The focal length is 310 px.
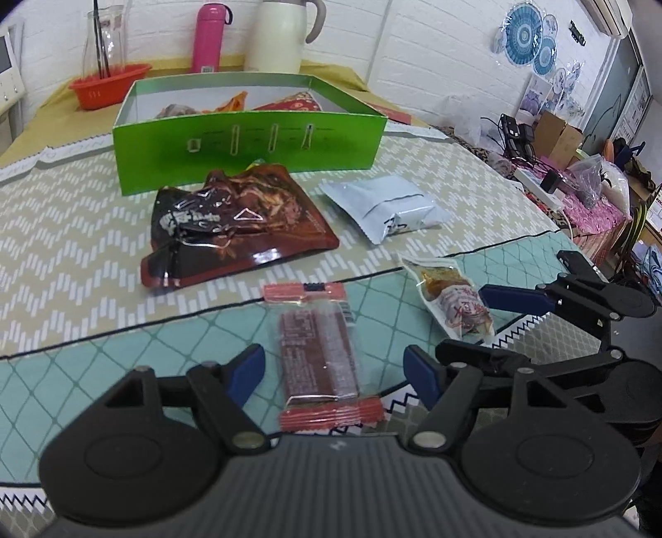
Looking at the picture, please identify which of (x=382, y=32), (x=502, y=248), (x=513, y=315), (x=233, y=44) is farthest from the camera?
(x=382, y=32)

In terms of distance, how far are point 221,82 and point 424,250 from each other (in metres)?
0.368

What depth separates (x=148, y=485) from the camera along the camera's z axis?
1.51 inches

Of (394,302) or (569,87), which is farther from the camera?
(569,87)

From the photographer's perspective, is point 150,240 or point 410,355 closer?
point 410,355

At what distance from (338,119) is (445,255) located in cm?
16.8

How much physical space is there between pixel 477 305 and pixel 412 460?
16.6 cm

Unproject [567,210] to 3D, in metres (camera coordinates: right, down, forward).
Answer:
(0.712, -0.203, 0.767)

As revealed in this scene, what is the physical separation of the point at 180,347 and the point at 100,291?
0.246ft

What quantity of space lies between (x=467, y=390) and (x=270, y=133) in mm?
263

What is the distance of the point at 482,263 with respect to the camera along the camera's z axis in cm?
27.5

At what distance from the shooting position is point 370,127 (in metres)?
0.307

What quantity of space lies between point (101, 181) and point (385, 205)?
0.285 metres

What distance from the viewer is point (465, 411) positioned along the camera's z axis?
69 millimetres

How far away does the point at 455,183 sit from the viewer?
398mm

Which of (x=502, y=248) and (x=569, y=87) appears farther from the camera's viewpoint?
(x=569, y=87)

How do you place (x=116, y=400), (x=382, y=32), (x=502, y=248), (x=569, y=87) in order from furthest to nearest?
(x=569, y=87) → (x=382, y=32) → (x=502, y=248) → (x=116, y=400)

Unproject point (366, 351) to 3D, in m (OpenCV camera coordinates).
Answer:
(0.015, 0.046, 0.181)

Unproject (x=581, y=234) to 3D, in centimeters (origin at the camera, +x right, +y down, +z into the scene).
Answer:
(73.8, -12.5, 72.9)

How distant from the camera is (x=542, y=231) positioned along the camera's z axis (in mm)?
376

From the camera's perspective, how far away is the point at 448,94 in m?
0.936

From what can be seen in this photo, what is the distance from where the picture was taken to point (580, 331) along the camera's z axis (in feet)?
0.799

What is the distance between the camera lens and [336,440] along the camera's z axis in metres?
0.060
